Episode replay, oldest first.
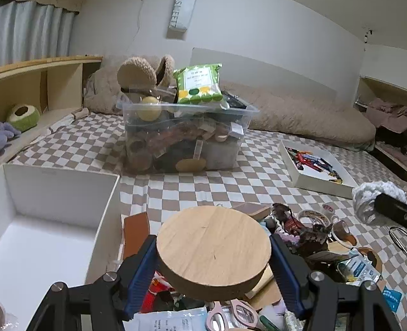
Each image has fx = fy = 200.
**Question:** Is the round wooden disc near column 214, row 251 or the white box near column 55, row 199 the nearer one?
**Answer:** The round wooden disc is the nearer one.

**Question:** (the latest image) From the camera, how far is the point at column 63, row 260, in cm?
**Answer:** It's roughly 22.1 centimeters from the lens.

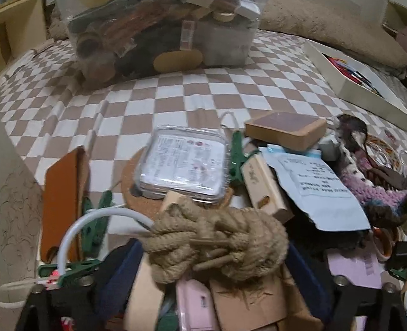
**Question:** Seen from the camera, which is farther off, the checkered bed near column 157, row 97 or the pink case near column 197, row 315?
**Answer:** The checkered bed sits farther back.

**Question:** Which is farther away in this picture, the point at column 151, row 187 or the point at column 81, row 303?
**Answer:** The point at column 151, row 187 is farther.

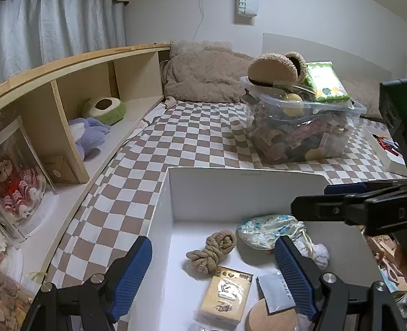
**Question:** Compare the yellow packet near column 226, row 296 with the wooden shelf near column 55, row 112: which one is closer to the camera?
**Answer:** The yellow packet is nearer the lens.

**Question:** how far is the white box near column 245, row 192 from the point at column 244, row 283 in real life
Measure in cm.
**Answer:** Best guess: 14.4 centimeters.

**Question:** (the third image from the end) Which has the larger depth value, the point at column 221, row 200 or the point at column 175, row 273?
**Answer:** The point at column 221, row 200 is farther.

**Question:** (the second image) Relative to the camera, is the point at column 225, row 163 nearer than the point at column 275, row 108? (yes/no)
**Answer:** Yes

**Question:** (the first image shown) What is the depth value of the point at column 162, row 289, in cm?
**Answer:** I'd say 21.8 centimeters.

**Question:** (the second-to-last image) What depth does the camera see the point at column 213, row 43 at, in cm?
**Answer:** Roughly 30.2 centimeters from the viewpoint.

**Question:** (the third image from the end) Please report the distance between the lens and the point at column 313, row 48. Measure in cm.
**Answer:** Around 109.3 centimeters.

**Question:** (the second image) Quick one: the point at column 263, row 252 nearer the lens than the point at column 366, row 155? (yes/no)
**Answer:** Yes

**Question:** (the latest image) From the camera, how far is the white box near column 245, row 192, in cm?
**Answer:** That's 30.8 centimeters.

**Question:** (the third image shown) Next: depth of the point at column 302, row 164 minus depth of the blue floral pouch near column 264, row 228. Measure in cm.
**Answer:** By about 22.9 centimeters.

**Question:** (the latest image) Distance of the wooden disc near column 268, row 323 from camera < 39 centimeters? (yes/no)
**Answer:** Yes

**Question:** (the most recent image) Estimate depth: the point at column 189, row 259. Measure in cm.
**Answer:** The camera is 27.7 centimeters from the point at column 189, row 259.

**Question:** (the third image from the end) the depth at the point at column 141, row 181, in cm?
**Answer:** About 48.0 centimeters.

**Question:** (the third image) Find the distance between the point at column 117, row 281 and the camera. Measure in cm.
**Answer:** Somewhere near 6.9 centimeters.

